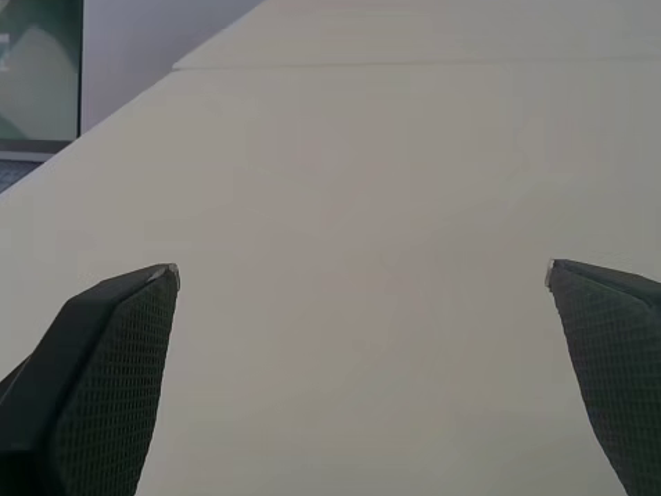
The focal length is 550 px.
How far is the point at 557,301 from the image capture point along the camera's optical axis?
101mm

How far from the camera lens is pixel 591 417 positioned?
9.1 centimetres

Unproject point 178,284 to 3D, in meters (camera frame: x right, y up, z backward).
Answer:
(-0.030, -0.007, -0.107)

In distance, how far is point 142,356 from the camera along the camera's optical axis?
8.4 centimetres

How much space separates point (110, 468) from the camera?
0.071 m

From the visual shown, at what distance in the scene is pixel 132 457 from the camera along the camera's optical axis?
3.11 inches

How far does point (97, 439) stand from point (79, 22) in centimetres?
78.4

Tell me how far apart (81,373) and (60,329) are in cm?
1.0

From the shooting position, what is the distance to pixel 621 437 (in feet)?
0.266

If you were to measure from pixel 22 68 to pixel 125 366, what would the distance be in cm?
83.8

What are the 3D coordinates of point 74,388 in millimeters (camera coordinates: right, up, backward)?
(-29, -16, -61)

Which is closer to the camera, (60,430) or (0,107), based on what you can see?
(60,430)

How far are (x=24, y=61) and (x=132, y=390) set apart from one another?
0.837 m

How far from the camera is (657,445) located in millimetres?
72

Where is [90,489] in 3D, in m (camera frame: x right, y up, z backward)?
(-0.028, -0.029, -0.065)

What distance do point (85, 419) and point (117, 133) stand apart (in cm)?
34.2

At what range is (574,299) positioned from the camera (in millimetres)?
94

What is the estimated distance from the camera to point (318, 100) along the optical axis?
14.03 inches

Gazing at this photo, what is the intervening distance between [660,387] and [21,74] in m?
0.880

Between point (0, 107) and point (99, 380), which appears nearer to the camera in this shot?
point (99, 380)
